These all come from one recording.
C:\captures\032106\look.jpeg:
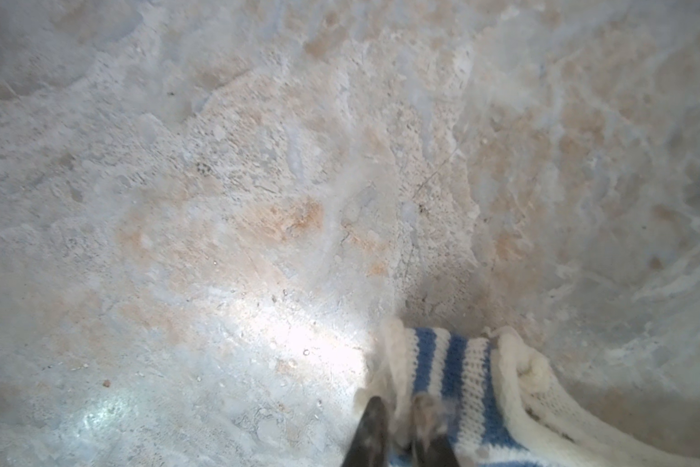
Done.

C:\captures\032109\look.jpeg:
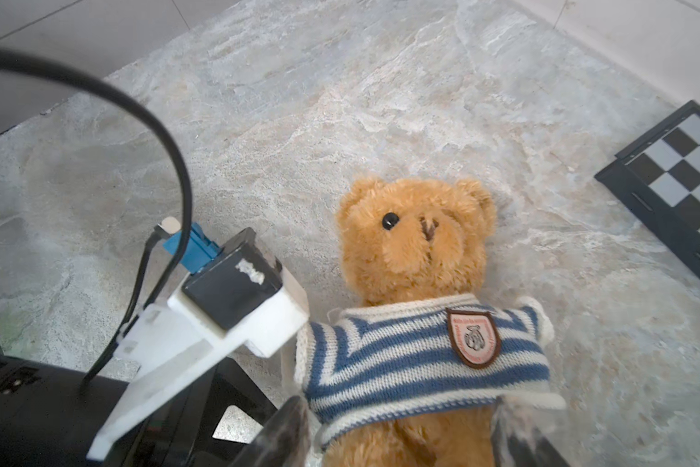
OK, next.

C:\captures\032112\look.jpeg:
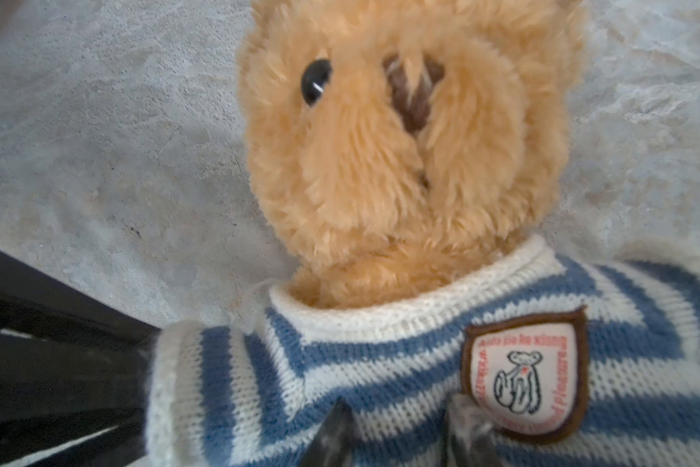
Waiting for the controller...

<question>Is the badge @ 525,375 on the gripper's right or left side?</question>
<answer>right</answer>
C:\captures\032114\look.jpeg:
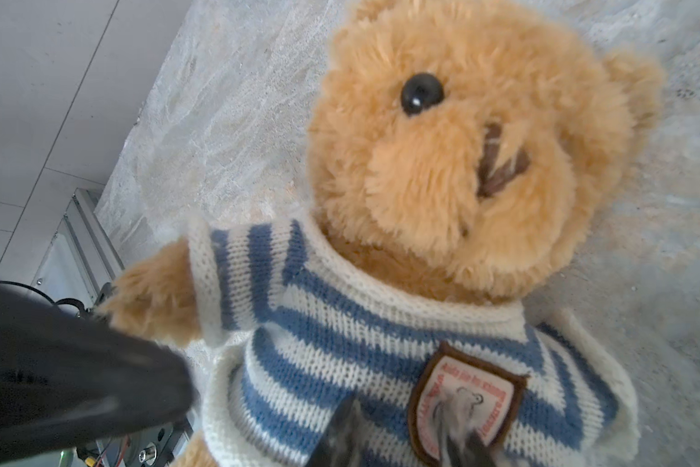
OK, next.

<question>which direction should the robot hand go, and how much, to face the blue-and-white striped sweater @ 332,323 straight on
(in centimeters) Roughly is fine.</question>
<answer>2 to the left; 2 up</answer>
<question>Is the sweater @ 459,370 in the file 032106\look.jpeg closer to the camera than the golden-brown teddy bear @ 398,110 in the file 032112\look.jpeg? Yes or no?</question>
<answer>no</answer>
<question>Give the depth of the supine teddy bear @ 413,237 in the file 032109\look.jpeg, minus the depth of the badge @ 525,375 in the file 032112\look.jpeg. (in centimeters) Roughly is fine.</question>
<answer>14</answer>
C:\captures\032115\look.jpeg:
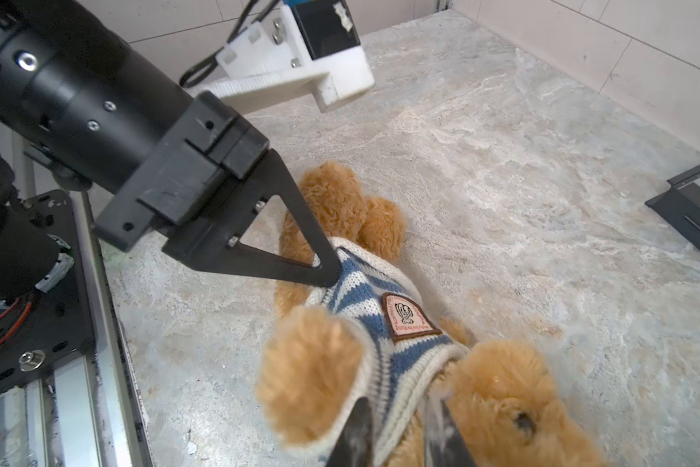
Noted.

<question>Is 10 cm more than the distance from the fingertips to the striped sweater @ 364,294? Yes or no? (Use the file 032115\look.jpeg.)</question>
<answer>yes</answer>
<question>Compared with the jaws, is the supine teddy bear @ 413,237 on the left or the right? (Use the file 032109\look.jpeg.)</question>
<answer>right</answer>
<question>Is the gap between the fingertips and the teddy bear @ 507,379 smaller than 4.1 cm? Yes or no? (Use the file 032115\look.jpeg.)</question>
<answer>no</answer>
